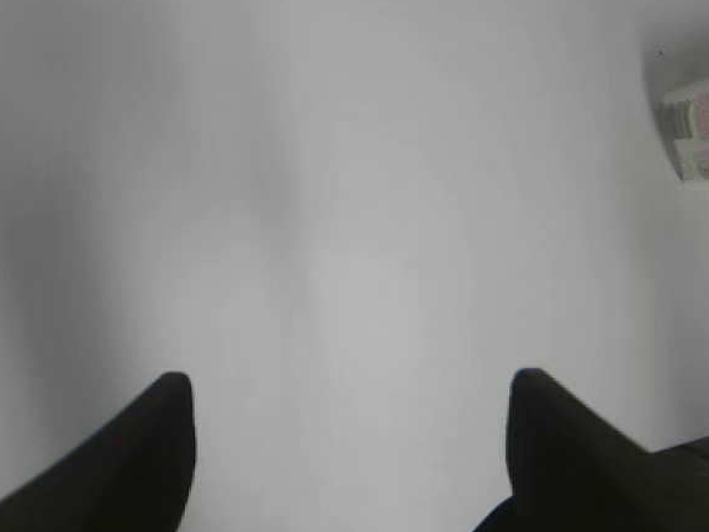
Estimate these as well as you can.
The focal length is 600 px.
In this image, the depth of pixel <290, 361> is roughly 313 millimetres.
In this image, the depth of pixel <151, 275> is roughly 302 millimetres.
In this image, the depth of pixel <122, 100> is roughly 290 millimetres.
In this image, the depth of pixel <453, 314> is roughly 317 millimetres.
